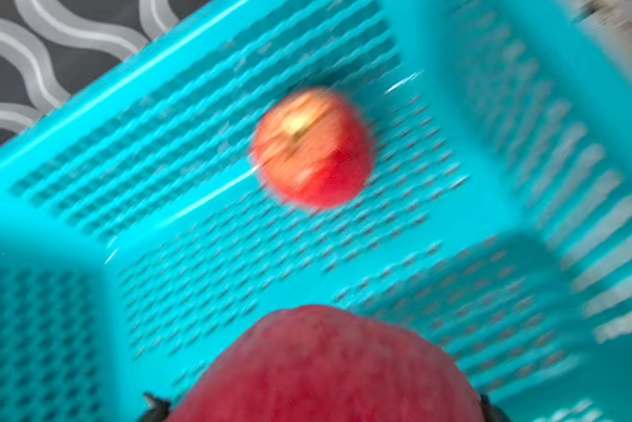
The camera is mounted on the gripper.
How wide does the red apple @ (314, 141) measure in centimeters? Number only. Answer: 6.4
